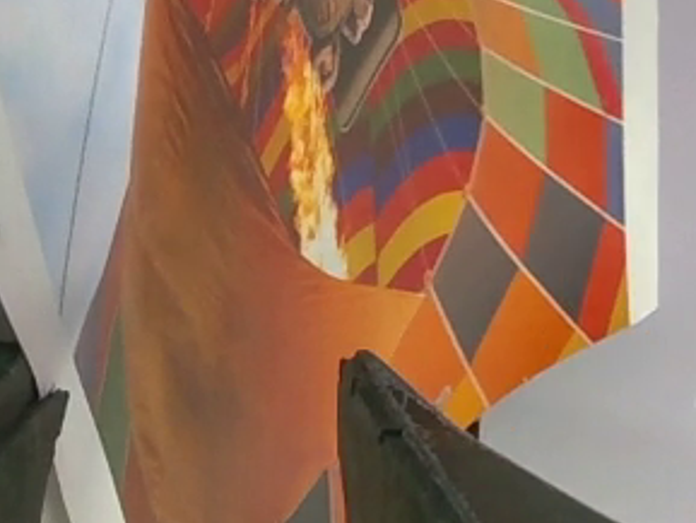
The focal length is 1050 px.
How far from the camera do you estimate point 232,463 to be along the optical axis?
0.751ft

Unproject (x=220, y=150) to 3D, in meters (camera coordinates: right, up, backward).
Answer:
(-0.024, 0.021, -0.195)

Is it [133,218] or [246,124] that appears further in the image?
[246,124]

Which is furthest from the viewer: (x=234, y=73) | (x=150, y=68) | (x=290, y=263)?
(x=290, y=263)

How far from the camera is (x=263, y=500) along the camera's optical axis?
0.251 metres

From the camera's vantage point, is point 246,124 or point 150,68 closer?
point 150,68

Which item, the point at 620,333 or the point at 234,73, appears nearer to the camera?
the point at 234,73

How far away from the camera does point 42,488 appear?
0.483ft

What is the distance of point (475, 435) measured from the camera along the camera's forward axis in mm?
493

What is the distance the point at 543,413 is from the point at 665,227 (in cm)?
10.9

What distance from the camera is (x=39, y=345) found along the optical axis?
15.0 centimetres

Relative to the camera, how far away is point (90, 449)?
17.0 centimetres

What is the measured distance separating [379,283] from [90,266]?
150 mm

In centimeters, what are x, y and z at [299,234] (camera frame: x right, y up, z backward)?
(-1.2, 0.6, -24.0)

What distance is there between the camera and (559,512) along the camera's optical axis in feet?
0.298

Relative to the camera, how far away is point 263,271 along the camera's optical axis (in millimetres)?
224

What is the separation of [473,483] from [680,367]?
13.95 inches

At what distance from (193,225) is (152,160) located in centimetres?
2.2

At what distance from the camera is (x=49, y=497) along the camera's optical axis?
161 millimetres

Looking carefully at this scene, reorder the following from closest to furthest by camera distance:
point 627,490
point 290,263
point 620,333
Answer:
point 290,263 → point 620,333 → point 627,490

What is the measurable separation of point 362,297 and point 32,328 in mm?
152

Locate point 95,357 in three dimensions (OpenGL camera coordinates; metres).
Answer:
(-0.041, -0.016, -0.166)

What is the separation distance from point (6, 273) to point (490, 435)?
37.5 centimetres
